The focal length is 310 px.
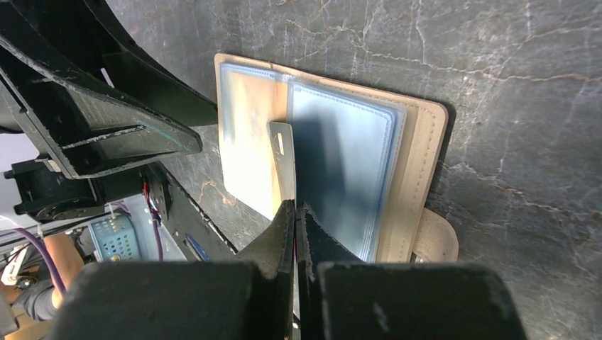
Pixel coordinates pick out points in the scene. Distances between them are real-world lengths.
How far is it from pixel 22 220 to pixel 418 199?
1.487 ft

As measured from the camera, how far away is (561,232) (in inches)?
3.48

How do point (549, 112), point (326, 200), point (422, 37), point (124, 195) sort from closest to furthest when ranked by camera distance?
1. point (549, 112)
2. point (422, 37)
3. point (326, 200)
4. point (124, 195)

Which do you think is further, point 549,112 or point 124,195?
point 124,195

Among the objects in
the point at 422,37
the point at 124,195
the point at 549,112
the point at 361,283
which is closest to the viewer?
the point at 361,283

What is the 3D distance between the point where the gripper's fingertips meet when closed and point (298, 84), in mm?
60

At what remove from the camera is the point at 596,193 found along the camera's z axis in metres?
0.080

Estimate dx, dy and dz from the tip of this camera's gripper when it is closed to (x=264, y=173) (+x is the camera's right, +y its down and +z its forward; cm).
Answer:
(-2.1, -1.5, 4.6)

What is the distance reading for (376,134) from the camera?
0.122 metres

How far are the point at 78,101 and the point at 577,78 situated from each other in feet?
0.732

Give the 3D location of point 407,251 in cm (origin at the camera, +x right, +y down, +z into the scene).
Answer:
(4.5, 3.4, 12.9)

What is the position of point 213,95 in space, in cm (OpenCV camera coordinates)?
(-6.7, -5.9, 23.9)

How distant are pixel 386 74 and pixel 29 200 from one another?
440mm

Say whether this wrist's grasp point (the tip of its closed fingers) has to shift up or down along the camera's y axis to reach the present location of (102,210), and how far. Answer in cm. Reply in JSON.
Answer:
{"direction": "down", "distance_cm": 3.9}

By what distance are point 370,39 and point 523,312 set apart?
11.2 cm

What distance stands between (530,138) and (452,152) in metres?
0.023

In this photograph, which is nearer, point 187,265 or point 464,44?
point 187,265

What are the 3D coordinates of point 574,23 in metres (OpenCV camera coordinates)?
(0.068, -0.036, 0.075)

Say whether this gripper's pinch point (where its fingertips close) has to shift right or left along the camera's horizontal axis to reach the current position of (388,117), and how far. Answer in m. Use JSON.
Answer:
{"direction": "right", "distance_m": 0.036}

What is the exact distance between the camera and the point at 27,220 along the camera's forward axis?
0.371 meters

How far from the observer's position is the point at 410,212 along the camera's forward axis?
0.405ft

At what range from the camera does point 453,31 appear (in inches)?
3.79

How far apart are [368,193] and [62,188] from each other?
41.6cm

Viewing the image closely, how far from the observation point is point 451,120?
0.104 m

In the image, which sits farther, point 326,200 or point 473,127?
point 326,200

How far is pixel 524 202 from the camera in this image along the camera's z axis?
94 mm

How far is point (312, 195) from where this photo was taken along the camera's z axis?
6.39 inches
